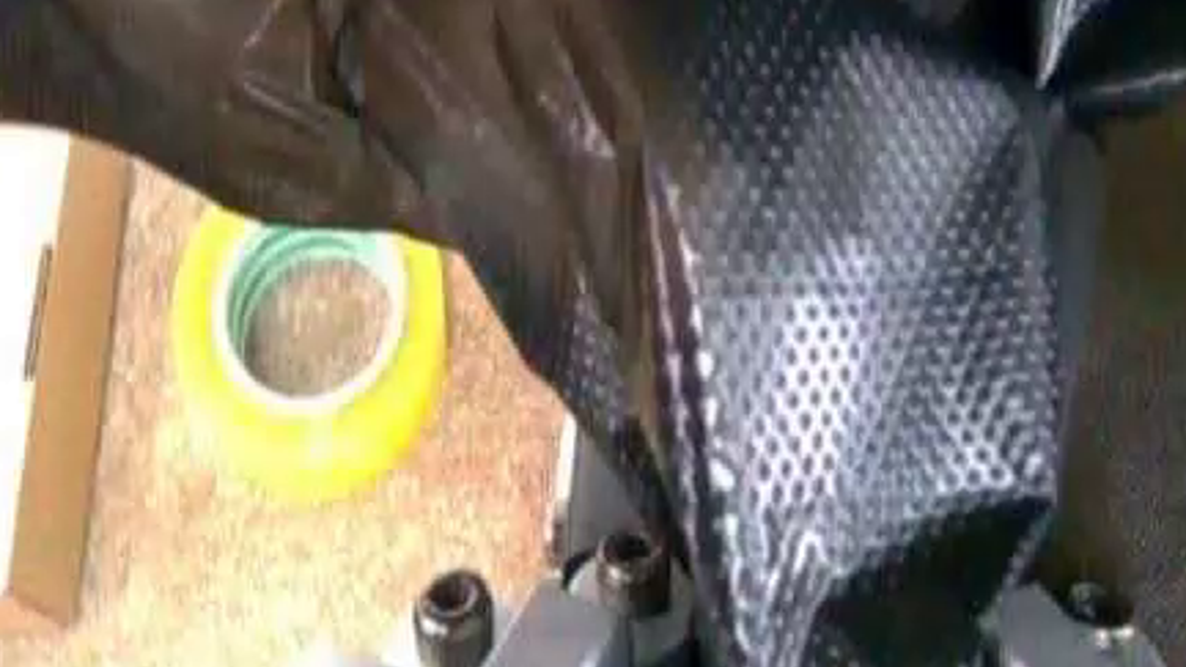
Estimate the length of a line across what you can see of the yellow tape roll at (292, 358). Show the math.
Real size ≈ 12.0 cm
Endpoints: (173, 341), (439, 380)
Size in the image = √((439 − 173)² + (380 − 341)²) = 269 px
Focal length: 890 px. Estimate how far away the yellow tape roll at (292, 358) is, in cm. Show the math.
Depth = focal length × real size ÷ size in the image = 890 × 12.0 ÷ 269 = 39.7 cm
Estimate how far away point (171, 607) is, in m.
0.400
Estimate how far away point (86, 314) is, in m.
0.412
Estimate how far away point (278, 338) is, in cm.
44.4
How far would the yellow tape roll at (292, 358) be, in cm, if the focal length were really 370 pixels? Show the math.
Depth = focal length × real size ÷ size in the image = 370 × 12.0 ÷ 269 = 16.5 cm
